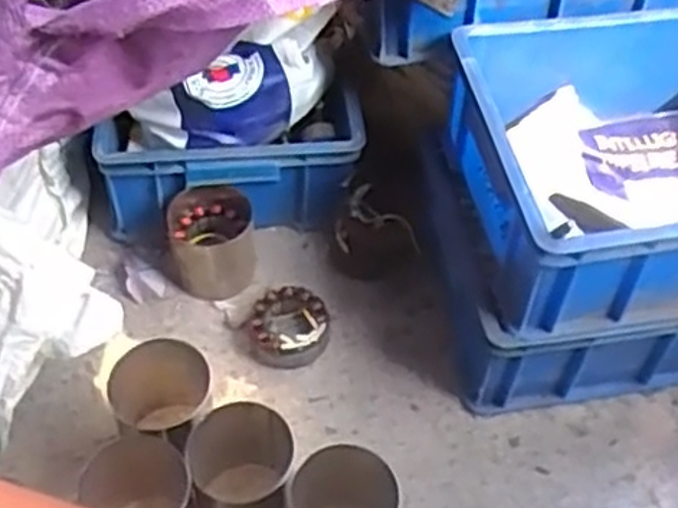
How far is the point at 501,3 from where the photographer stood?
899 millimetres

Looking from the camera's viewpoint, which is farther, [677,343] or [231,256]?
[231,256]

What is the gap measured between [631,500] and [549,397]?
0.123m

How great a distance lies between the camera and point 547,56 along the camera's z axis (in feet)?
3.047

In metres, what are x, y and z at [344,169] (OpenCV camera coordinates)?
(0.007, -0.095, 1.000)

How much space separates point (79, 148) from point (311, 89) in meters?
0.271

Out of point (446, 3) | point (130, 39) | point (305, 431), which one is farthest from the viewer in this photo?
point (305, 431)

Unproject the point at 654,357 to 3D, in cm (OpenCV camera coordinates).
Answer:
(31.8, 10.4, 91.8)

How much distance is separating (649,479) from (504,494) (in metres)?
0.148

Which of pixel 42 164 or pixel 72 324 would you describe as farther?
pixel 42 164

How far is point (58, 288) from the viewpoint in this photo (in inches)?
29.14

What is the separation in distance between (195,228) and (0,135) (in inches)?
22.69

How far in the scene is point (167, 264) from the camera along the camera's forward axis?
41.88 inches

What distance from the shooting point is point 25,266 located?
72.0 cm

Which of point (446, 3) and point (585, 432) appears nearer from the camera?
point (446, 3)

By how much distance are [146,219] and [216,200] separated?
8.4 cm

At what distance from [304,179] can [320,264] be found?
111mm

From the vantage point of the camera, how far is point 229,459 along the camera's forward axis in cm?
80.0

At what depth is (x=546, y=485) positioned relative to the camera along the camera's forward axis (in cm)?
90.6

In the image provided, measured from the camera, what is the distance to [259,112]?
962 millimetres

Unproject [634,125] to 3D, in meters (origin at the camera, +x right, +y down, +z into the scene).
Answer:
(0.327, -0.142, 0.987)

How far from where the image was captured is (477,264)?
3.027ft

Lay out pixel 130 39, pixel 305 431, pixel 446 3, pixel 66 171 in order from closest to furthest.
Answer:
pixel 130 39 → pixel 446 3 → pixel 305 431 → pixel 66 171
